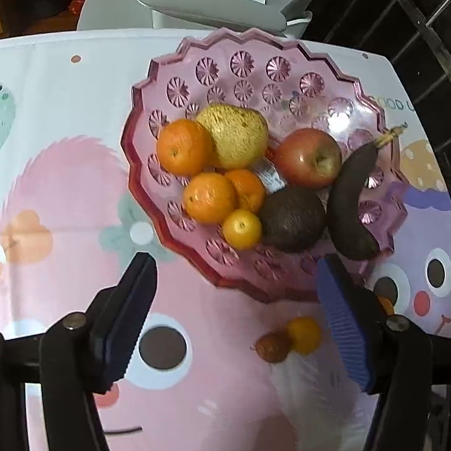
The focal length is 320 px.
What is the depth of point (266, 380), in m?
0.249
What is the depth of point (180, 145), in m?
0.239
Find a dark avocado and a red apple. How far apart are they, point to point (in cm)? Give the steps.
Dark avocado: at (293, 217), depth ≈ 24.0 cm
Red apple: at (307, 158), depth ≈ 28.5 cm
Difference across the image ≈ 5.3 cm
Depth difference = 28.5 − 24.0 = 4.5 cm
Distance = √(difference across the image² + depth difference²) = √(5.3² + 4.5²) = 7.0 cm
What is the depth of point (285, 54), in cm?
33.6
